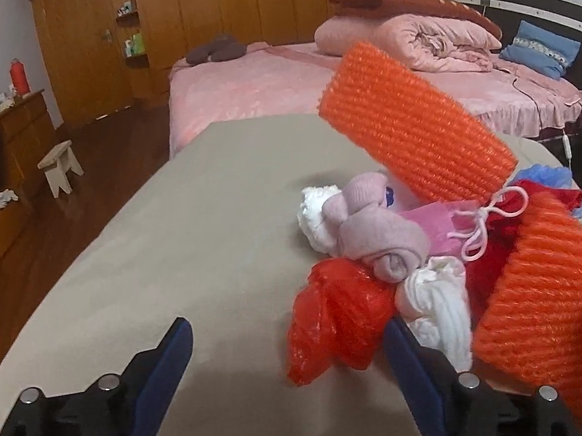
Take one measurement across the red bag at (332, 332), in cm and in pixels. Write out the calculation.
Real span: about 6.5 cm
Edge pixels: (310, 383), (363, 265)
Span in pixels = sqrt((363 - 310)^2 + (383 - 265)^2) = 129 px
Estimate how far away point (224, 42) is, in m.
1.51
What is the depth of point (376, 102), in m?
0.18
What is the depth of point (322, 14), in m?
2.60
